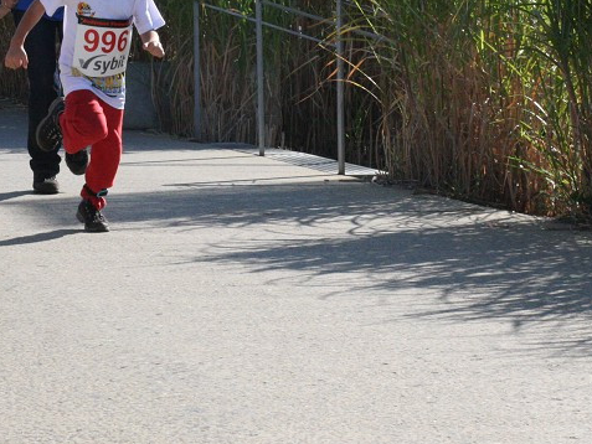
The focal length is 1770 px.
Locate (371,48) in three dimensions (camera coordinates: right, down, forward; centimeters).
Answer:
(41, -95, 971)

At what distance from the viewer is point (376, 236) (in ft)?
24.3

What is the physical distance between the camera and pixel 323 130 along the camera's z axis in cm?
1301

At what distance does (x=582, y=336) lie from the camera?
206 inches

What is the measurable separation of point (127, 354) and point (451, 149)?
14.3 feet

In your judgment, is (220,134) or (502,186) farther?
(220,134)

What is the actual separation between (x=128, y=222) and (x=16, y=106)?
828 centimetres

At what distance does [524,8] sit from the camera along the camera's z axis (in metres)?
8.05

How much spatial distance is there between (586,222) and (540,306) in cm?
200

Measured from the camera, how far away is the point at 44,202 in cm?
858

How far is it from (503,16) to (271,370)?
4165mm

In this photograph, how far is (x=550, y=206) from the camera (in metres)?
8.23

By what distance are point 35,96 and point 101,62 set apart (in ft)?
4.60

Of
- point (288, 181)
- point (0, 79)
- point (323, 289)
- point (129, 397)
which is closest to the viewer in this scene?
point (129, 397)

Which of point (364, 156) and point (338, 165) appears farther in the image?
point (364, 156)

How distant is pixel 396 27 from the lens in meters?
9.26

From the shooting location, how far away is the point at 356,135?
41.2 feet

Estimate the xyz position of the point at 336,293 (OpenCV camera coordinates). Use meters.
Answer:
(0.14, 0.24, 6.00)

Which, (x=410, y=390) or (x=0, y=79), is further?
(x=0, y=79)

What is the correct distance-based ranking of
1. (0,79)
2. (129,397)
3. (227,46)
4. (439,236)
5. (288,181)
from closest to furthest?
(129,397) < (439,236) < (288,181) < (227,46) < (0,79)

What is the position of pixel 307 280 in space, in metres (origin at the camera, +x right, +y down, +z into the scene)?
(0.04, 0.21, 6.26)

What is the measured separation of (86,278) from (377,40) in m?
3.71

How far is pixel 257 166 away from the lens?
34.6ft
